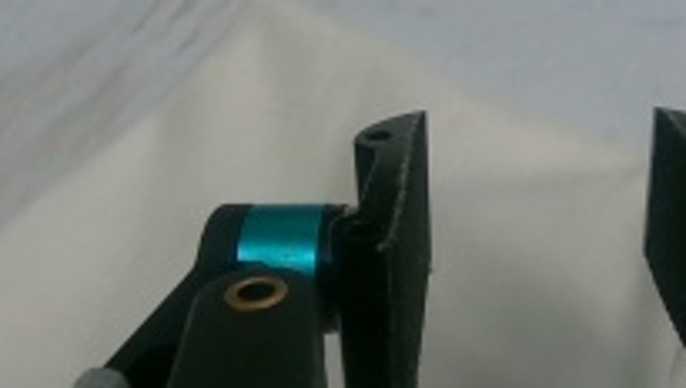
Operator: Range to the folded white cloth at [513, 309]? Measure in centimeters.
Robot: 16.7
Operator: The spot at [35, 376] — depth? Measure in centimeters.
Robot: 18.6
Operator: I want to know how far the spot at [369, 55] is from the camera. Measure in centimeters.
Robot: 22.6
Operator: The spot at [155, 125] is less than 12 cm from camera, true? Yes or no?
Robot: no
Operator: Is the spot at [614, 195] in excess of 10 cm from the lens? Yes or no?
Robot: yes
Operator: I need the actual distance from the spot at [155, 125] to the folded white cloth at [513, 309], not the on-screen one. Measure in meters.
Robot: 0.121
